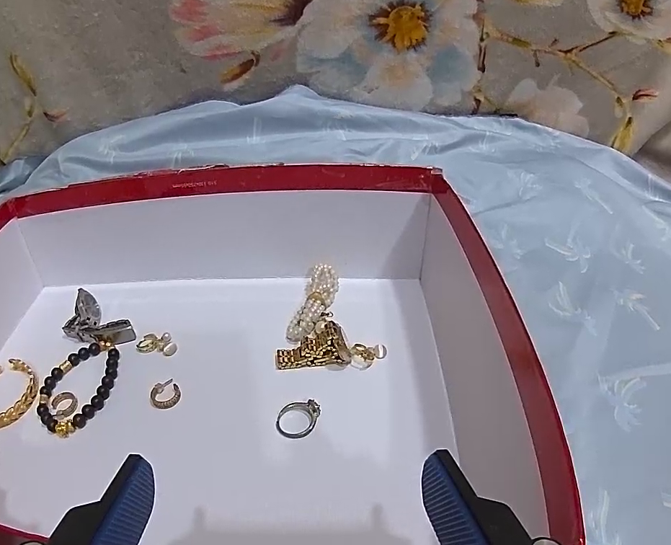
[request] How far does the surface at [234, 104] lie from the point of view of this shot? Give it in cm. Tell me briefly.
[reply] Along the camera's viewing axis, the surface at [234, 104] is 51.1 centimetres out.
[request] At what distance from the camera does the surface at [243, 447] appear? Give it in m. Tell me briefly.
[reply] The estimated depth of the surface at [243, 447] from the camera is 0.212 metres.
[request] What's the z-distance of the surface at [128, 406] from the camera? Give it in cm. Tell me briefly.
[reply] From where the picture was taken, the surface at [128, 406] is about 22.9 centimetres away.
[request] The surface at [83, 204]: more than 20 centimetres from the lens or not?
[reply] Yep.
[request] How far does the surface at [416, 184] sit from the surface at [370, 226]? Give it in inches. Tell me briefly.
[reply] The Euclidean distance from the surface at [370, 226] to the surface at [416, 184] measures 1.7 inches.
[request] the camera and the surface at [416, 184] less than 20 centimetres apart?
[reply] Nope.
